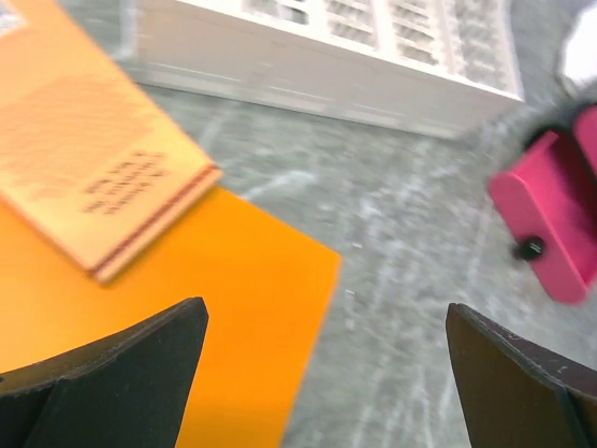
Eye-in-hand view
### To help someone find the orange folder @ column 263, row 278, should I tell them to look left of the tan book @ column 99, row 169 in the image?
no

### If this camera image were flipped horizontally once, which side of the orange folder @ column 263, row 278 would the tan book @ column 99, row 169 be on: left or right?
right

### Reading the picture downward from its upper edge, which comes last, the tan book @ column 99, row 169 or the orange folder @ column 263, row 278?
the orange folder

